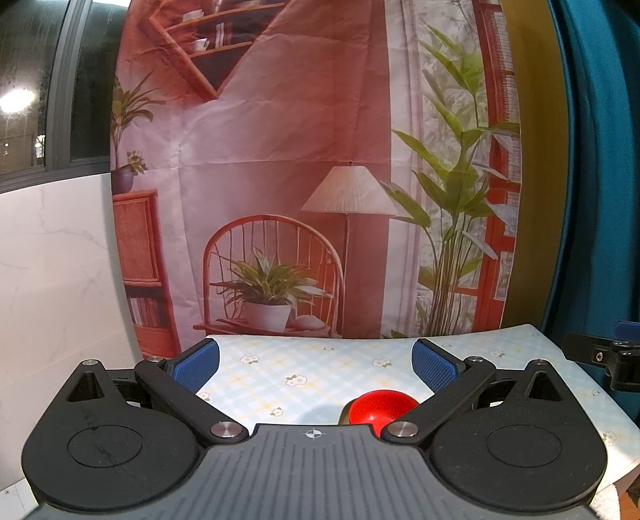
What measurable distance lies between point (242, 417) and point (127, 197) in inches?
29.16

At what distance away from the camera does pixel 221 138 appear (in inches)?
28.63

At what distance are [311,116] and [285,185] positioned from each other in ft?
0.638

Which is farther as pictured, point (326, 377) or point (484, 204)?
point (484, 204)

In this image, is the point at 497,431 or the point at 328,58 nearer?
the point at 497,431

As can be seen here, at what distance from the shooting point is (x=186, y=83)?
0.680m

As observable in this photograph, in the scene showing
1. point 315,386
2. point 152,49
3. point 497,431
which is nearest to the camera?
point 497,431

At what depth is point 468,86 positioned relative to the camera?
2.027 ft

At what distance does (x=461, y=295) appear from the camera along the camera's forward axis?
31.19 inches

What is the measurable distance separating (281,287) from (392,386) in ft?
1.357

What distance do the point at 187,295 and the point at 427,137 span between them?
2.733 ft

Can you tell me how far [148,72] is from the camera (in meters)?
0.670

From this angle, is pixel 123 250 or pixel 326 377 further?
pixel 123 250

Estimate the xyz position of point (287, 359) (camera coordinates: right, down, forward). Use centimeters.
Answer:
(-6.6, 21.1, 69.4)

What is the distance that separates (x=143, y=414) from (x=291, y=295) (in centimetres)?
78.6

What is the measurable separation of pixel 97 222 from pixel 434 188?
112.0 centimetres

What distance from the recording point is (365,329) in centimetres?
86.2

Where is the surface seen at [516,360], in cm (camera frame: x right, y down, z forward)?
(51.1, 22.7, 61.0)

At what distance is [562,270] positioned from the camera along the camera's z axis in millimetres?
764

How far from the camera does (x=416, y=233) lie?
760 millimetres

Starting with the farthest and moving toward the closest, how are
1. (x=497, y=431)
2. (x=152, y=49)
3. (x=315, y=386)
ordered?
1. (x=152, y=49)
2. (x=315, y=386)
3. (x=497, y=431)

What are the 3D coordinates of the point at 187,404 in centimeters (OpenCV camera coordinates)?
(-3.4, 3.6, 6.9)

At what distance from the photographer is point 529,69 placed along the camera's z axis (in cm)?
58.4
